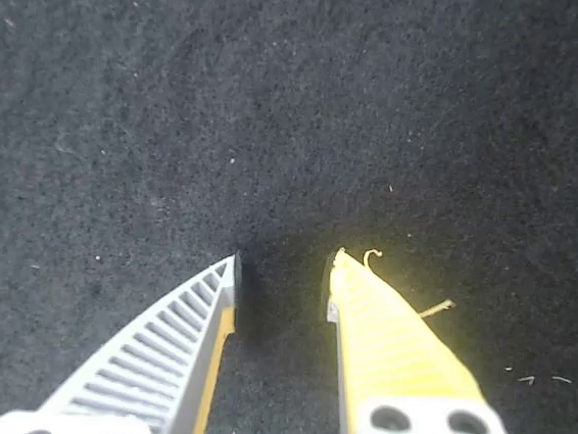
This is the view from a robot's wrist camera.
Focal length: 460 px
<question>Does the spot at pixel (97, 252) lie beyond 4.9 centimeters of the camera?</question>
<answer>Yes.</answer>
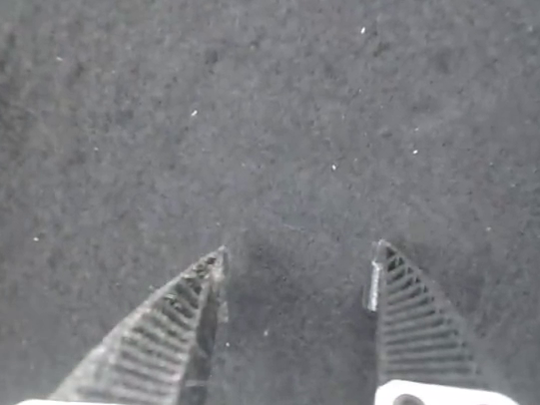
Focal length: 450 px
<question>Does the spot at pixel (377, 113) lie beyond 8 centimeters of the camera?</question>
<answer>Yes.</answer>
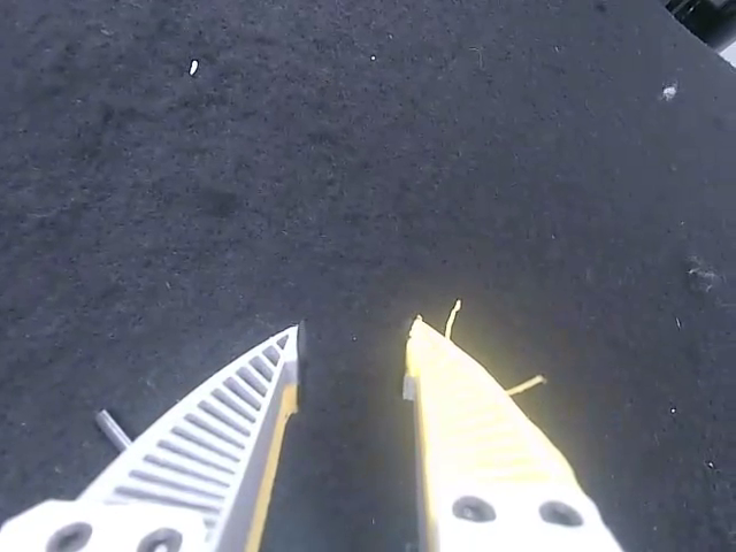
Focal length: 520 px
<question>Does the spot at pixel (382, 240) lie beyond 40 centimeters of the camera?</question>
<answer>No.</answer>
